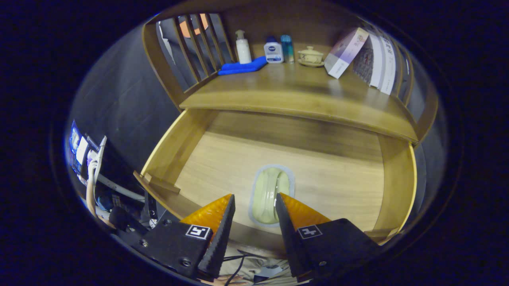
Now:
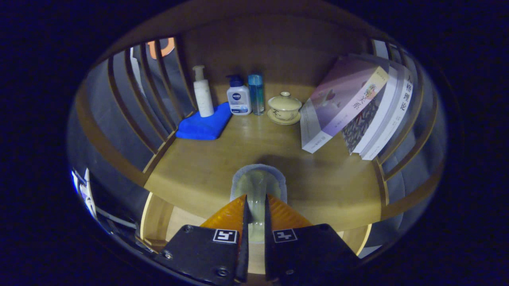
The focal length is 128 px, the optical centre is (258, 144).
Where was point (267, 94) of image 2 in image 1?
[295, 48]
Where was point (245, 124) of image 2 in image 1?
[280, 66]
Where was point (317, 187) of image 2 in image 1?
[344, 93]
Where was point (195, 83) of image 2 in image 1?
[237, 41]
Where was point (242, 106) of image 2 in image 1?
[276, 55]
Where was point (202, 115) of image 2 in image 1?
[241, 62]
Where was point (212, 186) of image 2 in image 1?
[254, 89]
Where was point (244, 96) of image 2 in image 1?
[278, 49]
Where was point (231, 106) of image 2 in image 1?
[267, 56]
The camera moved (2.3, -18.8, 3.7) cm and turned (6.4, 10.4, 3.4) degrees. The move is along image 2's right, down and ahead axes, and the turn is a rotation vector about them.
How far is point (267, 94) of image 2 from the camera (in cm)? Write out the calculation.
Match in image 1: (295, 48)
Lens distortion: too large to triangulate
Estimated depth ≈ 33.0 cm
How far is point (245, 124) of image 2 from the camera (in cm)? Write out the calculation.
Match in image 1: (280, 66)
Lens distortion: too large to triangulate
Estimated depth ≈ 33.0 cm
